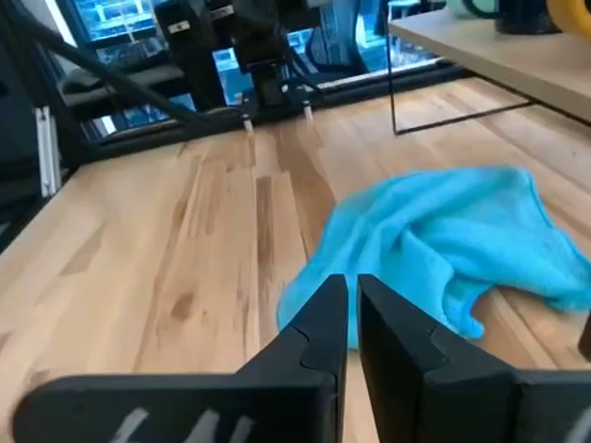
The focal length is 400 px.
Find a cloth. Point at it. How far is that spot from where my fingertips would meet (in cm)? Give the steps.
Where the fingertips would meet: at (356, 291), depth ≈ 10.9 cm
Cloth: at (456, 257), depth ≈ 29.7 cm
Forward = object depth - fingertip depth = 29.7 - 10.9 = 18.8 cm
Right of the fingertips ≈ 9.2 cm
Down from the fingertips ≈ 0.7 cm
Total distance = sqrt(forward^2 + right^2 + down^2) = sqrt(18.8^2 + 9.2^2 + 0.7^2) = 20.9 cm
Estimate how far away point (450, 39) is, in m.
0.341
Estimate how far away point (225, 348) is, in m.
0.295
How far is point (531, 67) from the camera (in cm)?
24.0
